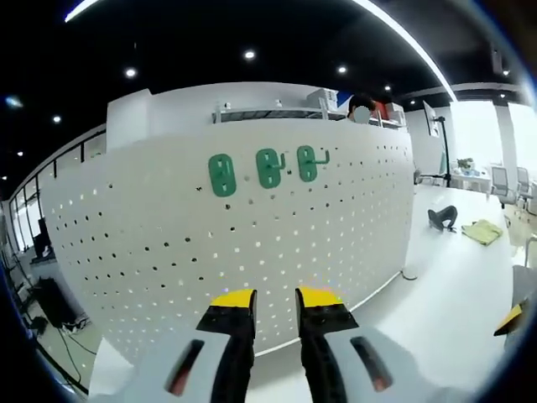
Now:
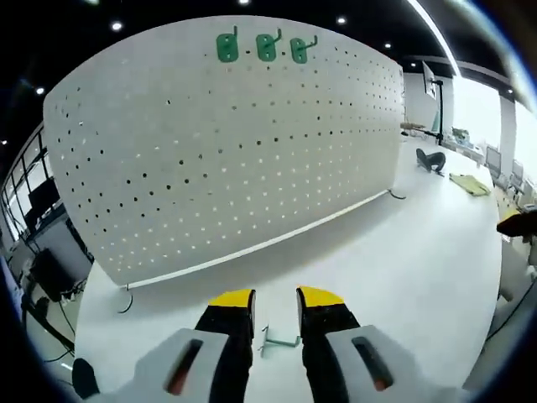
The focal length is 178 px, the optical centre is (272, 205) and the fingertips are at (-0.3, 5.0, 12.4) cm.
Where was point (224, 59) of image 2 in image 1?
[220, 192]
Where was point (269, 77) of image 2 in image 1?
[274, 210]
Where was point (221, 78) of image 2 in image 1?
[219, 217]
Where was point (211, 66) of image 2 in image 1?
[206, 202]
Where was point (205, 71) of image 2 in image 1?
[200, 204]
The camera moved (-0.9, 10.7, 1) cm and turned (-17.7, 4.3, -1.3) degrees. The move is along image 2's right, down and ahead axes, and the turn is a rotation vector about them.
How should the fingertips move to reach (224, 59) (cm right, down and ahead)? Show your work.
Same point in image 1: (220, 192)
Lens distortion: too large to triangulate
Depth by eye ≈ 15.3 cm
Right of the camera ≈ -5.8 cm
Down from the camera ≈ -17.6 cm
Offset = (right, down, depth) - fingertips = (-5.8, -17.6, 15.3) - (-0.3, 5.0, 12.4) = (-5.5, -22.6, 2.9) cm
Between the fingers? no
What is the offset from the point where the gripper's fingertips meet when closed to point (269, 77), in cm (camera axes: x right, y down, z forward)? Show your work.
Same point in image 1: (274, 210)
Lens distortion: too large to triangulate
Depth by eye ≈ 18.7 cm
Right of the camera ≈ -0.4 cm
Down from the camera ≈ -16.6 cm
Offset = (right, down, depth) - fingertips = (-0.4, -16.6, 18.7) - (-0.3, 5.0, 12.4) = (-0.1, -21.6, 6.3) cm
Between the fingers? no
